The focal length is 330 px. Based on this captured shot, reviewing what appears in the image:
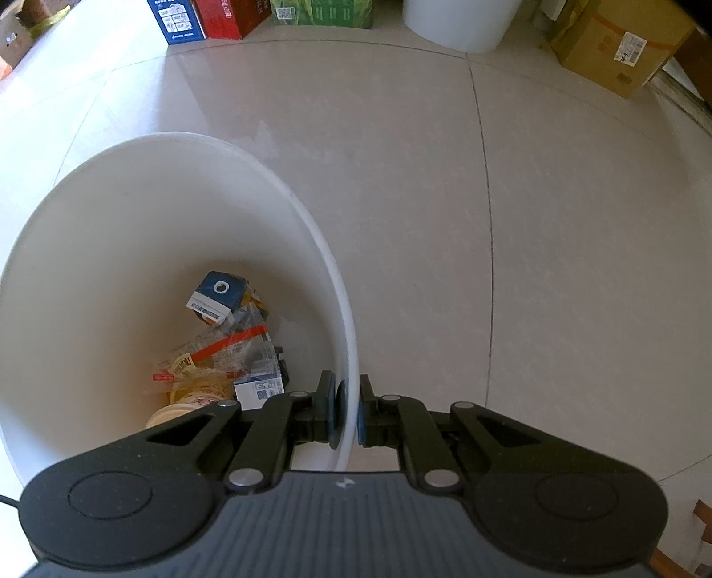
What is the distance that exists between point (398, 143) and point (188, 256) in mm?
338

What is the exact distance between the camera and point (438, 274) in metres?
0.406

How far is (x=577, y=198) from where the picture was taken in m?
0.411

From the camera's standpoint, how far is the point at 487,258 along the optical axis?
1.335 feet

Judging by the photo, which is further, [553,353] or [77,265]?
[553,353]

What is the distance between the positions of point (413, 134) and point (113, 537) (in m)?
0.521

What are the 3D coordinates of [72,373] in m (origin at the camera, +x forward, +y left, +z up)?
(0.204, 0.210, -0.045)

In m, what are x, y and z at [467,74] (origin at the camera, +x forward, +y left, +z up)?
(0.448, -0.231, 0.429)

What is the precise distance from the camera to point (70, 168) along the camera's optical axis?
0.456 metres

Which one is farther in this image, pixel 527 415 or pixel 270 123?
pixel 270 123

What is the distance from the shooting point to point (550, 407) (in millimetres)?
379

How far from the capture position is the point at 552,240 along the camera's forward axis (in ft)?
1.331

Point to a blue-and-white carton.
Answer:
(220, 298)

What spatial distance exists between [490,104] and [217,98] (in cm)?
46.0

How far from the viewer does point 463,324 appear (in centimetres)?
39.8

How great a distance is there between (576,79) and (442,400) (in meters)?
0.727

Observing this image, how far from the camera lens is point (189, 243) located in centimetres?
24.4
